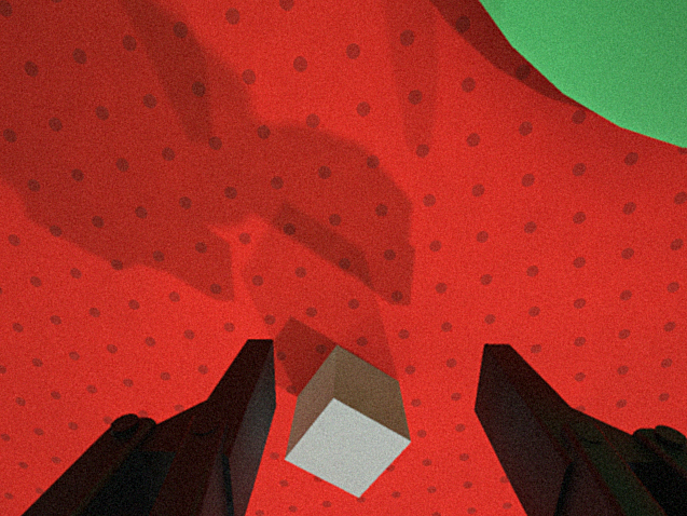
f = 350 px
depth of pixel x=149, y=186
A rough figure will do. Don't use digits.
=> Thirteen centimetres
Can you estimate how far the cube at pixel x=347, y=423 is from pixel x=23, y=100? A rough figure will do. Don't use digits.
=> Sixteen centimetres
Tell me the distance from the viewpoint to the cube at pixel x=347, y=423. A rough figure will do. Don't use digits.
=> Twelve centimetres
